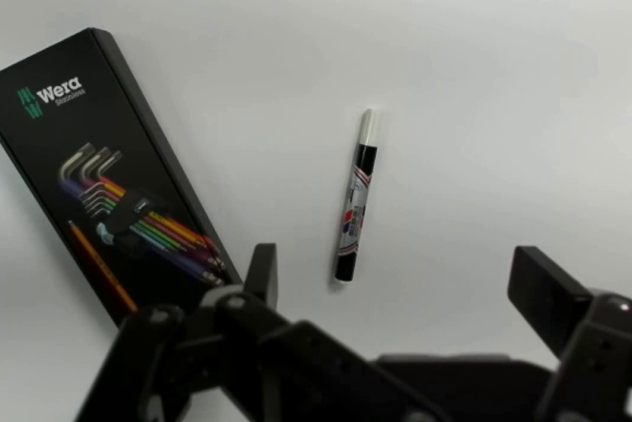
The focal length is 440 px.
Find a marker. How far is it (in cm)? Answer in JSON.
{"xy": [356, 198], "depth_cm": 35.8}
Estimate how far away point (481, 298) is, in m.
0.399
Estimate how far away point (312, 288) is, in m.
0.383
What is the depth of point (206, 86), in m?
0.336
